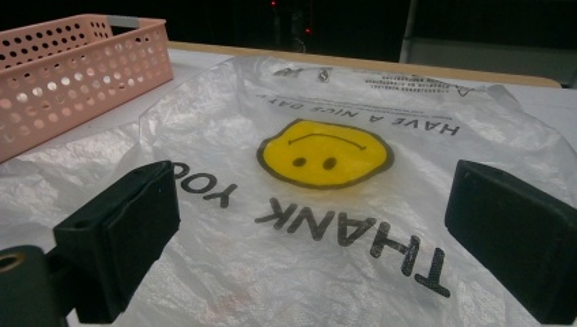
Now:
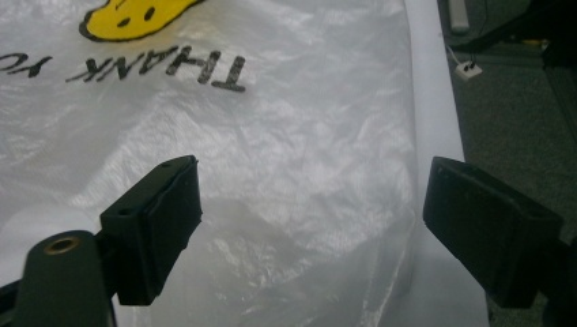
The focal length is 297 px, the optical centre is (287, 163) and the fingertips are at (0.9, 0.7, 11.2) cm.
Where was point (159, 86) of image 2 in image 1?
[364, 266]
